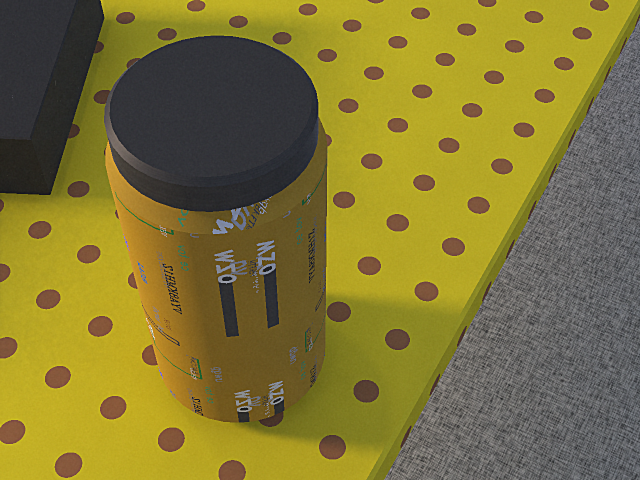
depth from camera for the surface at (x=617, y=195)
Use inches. 55.9 inches
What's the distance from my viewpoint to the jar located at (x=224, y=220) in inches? 11.0 inches
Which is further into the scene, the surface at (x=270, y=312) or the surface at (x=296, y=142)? the surface at (x=270, y=312)
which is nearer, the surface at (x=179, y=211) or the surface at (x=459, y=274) the surface at (x=179, y=211)
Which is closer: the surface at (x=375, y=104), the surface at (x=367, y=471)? the surface at (x=367, y=471)
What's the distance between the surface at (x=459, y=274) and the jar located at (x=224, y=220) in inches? 6.9 inches
